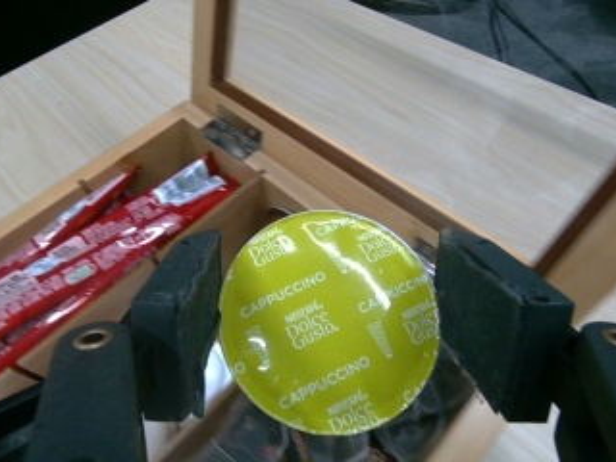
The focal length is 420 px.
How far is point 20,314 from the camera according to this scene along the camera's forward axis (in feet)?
0.562

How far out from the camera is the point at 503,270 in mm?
80

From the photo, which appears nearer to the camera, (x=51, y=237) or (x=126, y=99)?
(x=51, y=237)

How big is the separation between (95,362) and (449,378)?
0.143m

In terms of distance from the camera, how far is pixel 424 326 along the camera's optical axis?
0.284 feet

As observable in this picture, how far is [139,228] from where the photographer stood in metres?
0.206

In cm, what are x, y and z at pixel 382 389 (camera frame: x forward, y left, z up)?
(8.4, -1.5, -3.2)

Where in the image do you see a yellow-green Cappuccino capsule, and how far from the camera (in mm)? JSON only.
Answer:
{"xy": [328, 320], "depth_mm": 85}

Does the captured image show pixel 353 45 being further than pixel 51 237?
Yes

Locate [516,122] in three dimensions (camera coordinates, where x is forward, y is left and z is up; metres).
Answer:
(0.337, -0.165, 0.086)

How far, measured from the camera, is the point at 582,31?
4.784 ft

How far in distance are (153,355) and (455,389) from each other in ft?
0.439

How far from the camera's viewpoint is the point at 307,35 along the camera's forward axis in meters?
0.417

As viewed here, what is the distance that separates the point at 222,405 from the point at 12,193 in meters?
0.272

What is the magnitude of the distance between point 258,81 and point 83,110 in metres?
0.160

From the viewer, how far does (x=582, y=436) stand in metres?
0.064

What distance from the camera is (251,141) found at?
0.230m

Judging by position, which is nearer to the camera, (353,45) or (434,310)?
(434,310)
